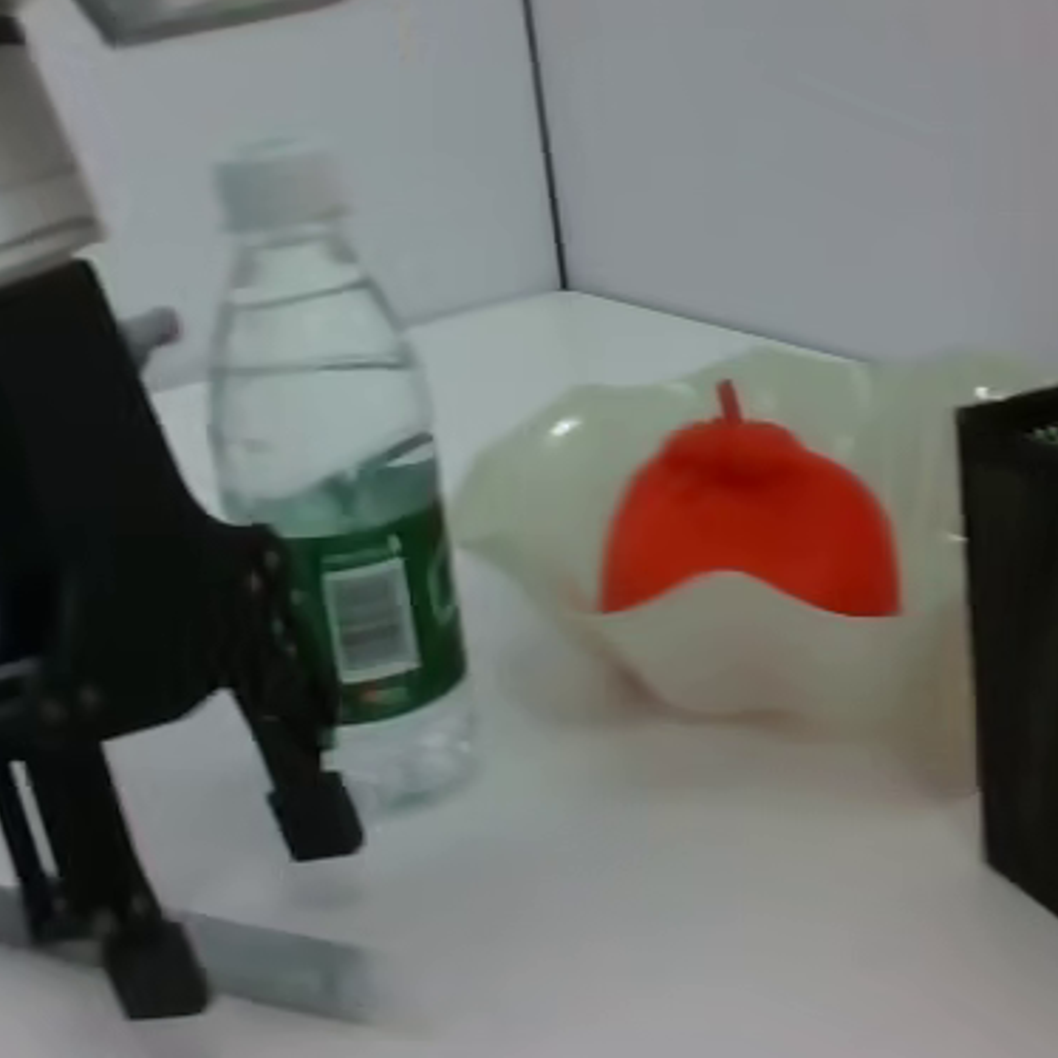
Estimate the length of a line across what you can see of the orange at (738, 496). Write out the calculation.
Physical span ≈ 7.2 cm
Opposite edges: (622, 495), (876, 498)
Apparent span = √((876 − 622)² + (498 − 495)²) = 254 px
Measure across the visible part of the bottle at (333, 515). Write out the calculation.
Physical span ≈ 17.2 cm
Opposite edges: (282, 157), (374, 798)
Apparent span = √((374 − 282)² + (798 − 157)²) = 648 px
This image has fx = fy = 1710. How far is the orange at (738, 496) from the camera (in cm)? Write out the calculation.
Depth = focal length × physical span / apparent span = 1710 × 7.2 / 254 = 48.5 cm
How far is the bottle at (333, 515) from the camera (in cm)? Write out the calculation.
Depth = focal length × physical span / apparent span = 1710 × 17.2 / 648 = 45.4 cm
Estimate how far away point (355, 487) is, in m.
0.436
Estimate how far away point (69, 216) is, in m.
0.332
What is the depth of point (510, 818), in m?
0.450
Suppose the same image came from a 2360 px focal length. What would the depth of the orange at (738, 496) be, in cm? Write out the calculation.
Depth = focal length × physical span / apparent span = 2360 × 7.2 / 254 = 66.9 cm
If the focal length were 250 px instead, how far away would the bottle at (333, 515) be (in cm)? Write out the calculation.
Depth = focal length × physical span / apparent span = 250 × 17.2 / 648 = 6.6 cm
